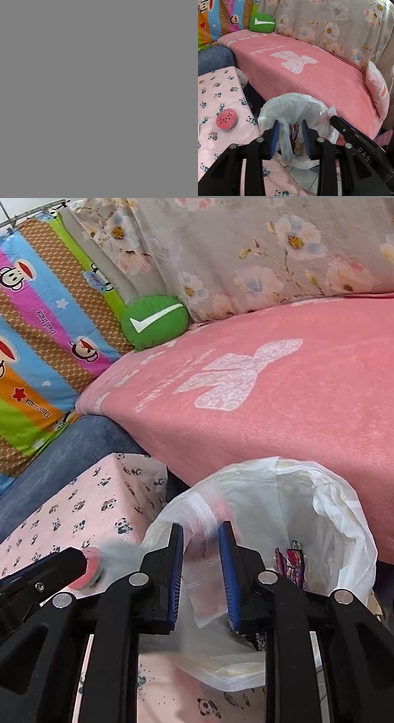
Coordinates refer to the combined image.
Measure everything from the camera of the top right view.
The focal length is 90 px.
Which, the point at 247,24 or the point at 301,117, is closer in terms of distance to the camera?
the point at 301,117

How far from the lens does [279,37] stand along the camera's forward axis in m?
0.823

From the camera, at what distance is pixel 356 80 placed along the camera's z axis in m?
0.555

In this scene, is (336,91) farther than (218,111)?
Yes

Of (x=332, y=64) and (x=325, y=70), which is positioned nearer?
(x=325, y=70)

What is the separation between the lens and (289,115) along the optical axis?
427mm

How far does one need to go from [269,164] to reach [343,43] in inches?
39.01

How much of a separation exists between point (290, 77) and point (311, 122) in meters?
0.218

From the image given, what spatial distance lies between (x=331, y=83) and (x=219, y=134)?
503 mm

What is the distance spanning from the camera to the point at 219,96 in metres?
0.264

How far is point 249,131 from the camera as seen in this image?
224 mm

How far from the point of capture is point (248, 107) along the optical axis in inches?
11.11

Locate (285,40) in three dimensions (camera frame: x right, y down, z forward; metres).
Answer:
(-0.100, -0.576, 0.790)

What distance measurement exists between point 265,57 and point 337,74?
1.433ft

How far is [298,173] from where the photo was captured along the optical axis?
2.337 ft

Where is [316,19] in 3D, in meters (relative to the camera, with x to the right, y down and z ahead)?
(0.218, -0.765, 0.657)

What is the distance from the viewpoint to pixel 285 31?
3.038 feet
